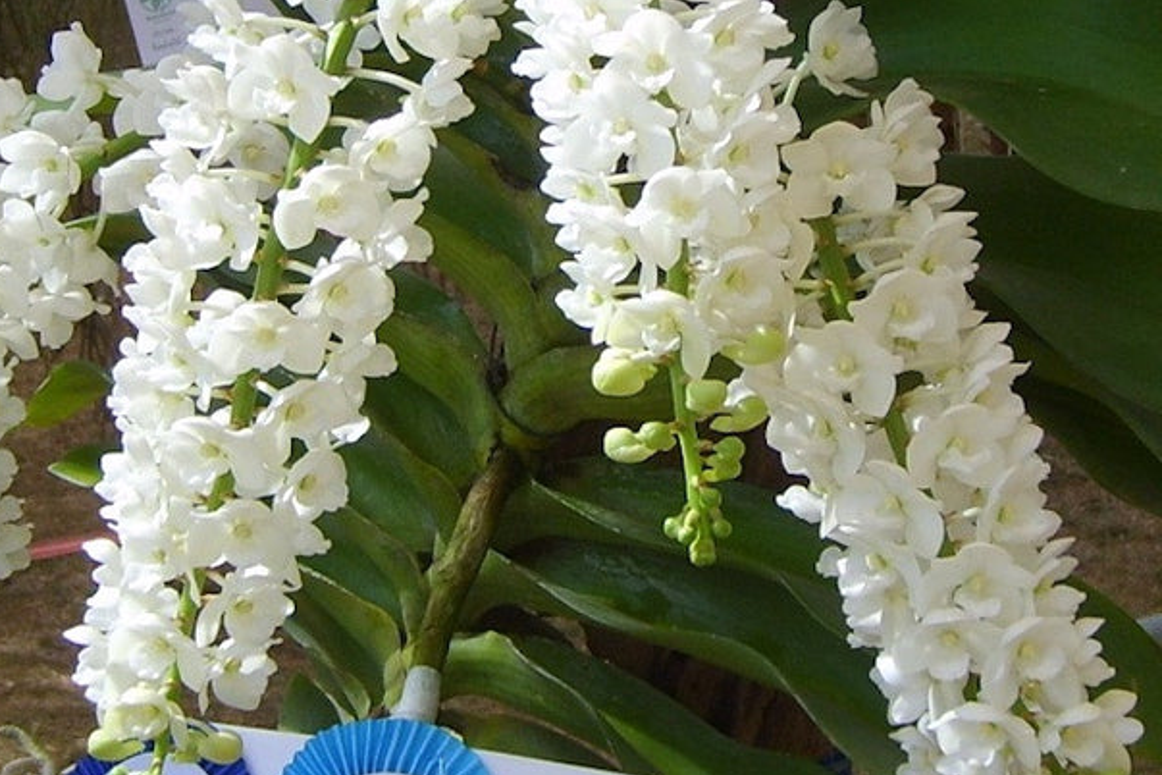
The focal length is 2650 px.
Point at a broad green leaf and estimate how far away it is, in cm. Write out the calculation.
Location: (706, 627)
Endpoints: (498, 558), (879, 700)
Span in pixels = √((879 − 498)² + (700 − 558)²) = 407 px
Real span ≈ 17.4 cm
Distance from the camera = focal length × real span ÷ span in pixels = 2650 × 17.4 ÷ 407 = 113.3 cm
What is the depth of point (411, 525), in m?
1.187
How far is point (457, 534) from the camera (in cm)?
114.1
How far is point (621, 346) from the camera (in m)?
0.916
